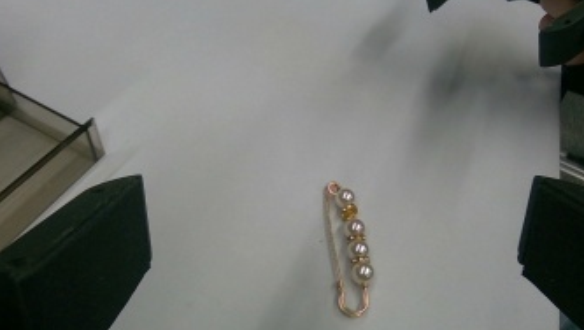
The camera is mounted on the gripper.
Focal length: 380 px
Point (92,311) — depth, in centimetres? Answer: 6.8 cm or so.
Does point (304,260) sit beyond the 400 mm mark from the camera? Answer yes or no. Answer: no
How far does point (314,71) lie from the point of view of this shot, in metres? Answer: Roughly 0.289 m.
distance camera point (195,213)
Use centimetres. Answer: I'd say 20.1 cm.
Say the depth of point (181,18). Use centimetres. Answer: It's roughly 30.2 cm from the lens.
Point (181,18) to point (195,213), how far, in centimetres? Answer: Around 17.8 cm, point to point.
